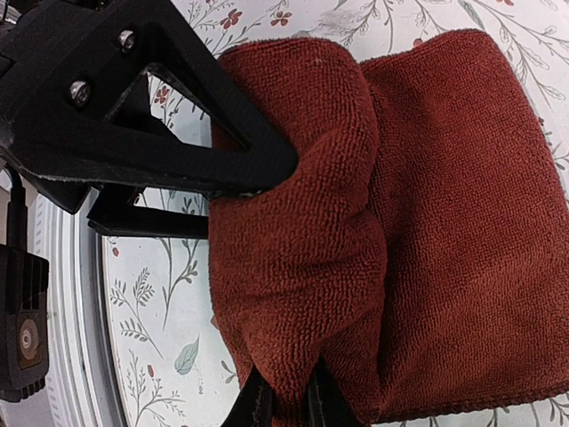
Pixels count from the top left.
**In order to align with the rust-red towel at (405, 260), should the arm translate left or right?**
right

**how much further does the gripper need to advance to be level with the rust-red towel at (405, 260)
In centimeters, please.**
roughly 2.9 centimetres

